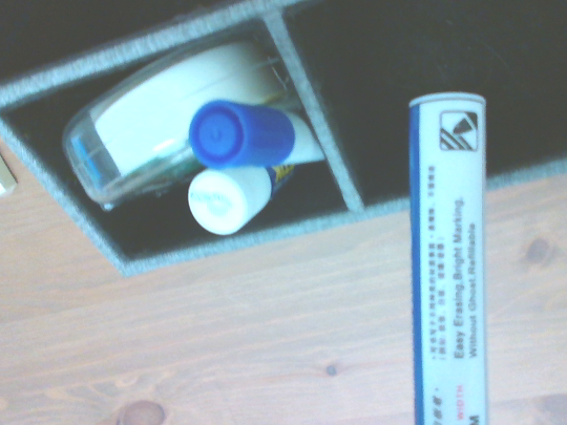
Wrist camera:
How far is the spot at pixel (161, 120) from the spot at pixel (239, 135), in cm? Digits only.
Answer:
4.0
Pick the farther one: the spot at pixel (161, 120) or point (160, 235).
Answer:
point (160, 235)
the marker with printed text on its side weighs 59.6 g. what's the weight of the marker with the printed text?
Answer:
59.6 g
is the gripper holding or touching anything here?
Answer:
no gripper fingers are clearly visible, so i can't tell if it's holding or touching anything.
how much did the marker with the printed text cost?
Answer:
can't tell from the photo
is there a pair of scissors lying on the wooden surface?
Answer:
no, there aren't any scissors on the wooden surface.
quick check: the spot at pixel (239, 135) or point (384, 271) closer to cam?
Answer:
spot at pixel (239, 135)
